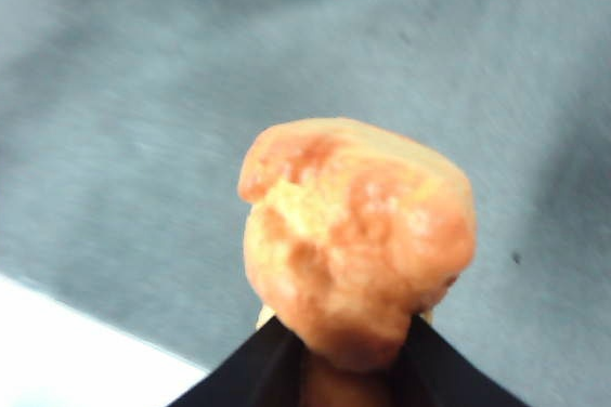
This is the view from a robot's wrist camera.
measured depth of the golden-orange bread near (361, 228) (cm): 9.0
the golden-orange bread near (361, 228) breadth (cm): 5.0
